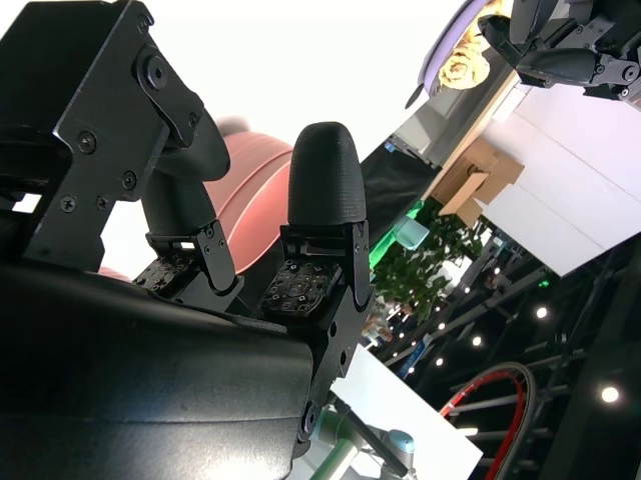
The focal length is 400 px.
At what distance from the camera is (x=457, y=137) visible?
2110mm

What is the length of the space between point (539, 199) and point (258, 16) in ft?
7.956

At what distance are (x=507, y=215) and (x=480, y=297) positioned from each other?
3035 millimetres

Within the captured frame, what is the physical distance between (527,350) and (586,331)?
0.799 metres

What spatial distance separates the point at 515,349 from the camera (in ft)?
16.023

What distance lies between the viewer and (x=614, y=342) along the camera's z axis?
354.4 cm

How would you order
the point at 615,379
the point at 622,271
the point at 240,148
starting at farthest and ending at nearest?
the point at 622,271 → the point at 615,379 → the point at 240,148

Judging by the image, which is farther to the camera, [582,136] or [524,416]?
[524,416]

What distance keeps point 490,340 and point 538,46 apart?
5.541 metres

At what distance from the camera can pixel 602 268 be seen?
13.959 ft

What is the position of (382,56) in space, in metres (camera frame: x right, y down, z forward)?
(0.078, -0.249, 0.526)

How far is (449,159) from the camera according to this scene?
6.953ft

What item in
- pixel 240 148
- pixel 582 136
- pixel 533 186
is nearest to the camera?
pixel 240 148

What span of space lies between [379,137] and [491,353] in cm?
497.1

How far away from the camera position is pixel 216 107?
12.19 inches

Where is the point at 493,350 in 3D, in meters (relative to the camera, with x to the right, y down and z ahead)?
(2.172, 1.383, 5.026)

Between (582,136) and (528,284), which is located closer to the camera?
(582,136)

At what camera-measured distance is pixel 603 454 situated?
307.2 cm

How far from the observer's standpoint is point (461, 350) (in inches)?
212.82

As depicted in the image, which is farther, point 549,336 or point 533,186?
point 549,336

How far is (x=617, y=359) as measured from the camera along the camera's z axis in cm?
341.8

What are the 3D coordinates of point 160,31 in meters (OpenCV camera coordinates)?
(-0.090, -0.118, 0.217)

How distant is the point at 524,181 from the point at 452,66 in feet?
6.317
